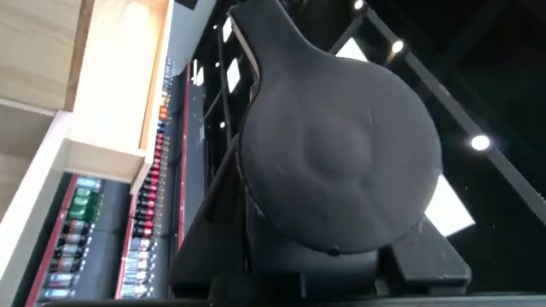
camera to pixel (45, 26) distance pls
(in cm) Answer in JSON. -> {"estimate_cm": 44.3}
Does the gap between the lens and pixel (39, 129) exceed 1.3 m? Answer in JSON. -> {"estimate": false}
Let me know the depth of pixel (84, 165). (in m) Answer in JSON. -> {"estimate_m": 0.689}
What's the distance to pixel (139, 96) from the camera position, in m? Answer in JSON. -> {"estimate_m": 0.866}
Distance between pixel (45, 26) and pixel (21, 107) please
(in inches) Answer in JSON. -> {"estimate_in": 7.0}
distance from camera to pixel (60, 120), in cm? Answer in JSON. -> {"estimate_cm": 53.8}
